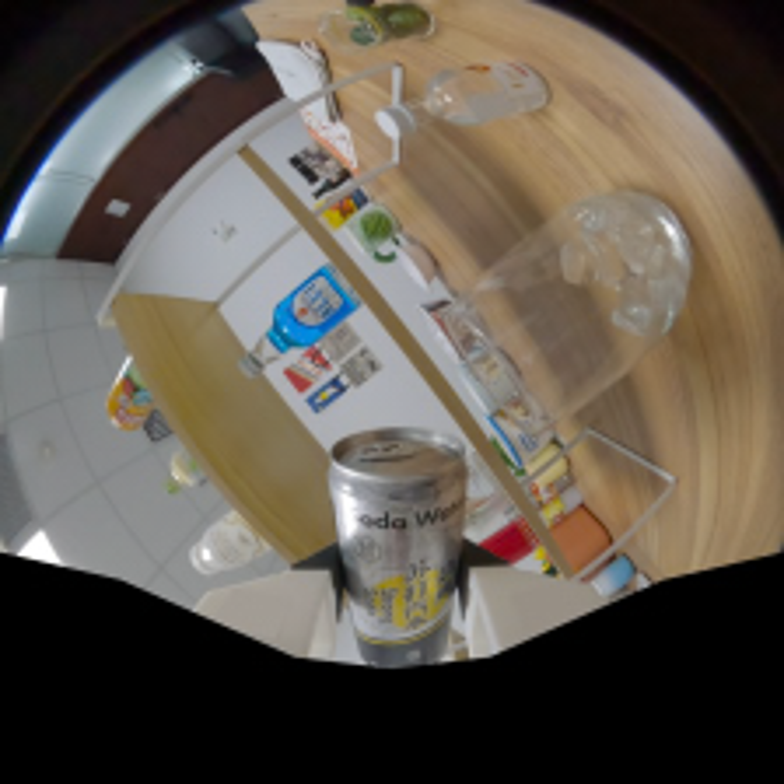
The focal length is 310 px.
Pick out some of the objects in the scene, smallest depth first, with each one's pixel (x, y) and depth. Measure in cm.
clear plastic bottle: [593, 288], 7.9 cm
blue bottle: [313, 309], 18.5 cm
clear plastic bottle: [229, 544], 22.4 cm
red box: [512, 544], 23.3 cm
brown box: [579, 537], 59.3 cm

